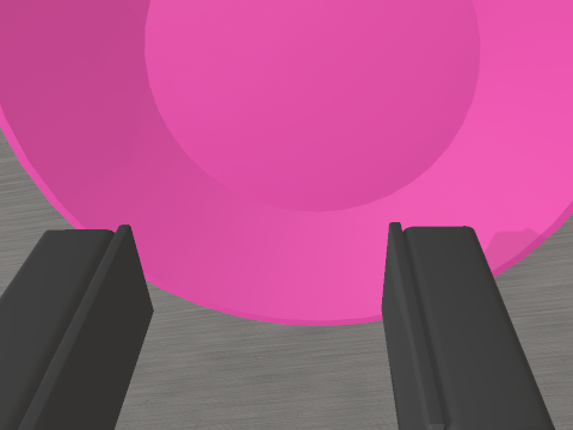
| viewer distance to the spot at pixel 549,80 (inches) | 5.7 |
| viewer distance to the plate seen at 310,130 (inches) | 6.7 |
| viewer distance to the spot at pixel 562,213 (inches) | 6.2 |
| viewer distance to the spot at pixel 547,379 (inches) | 9.6 |
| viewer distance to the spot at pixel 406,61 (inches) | 6.1 |
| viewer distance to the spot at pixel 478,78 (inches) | 6.1 |
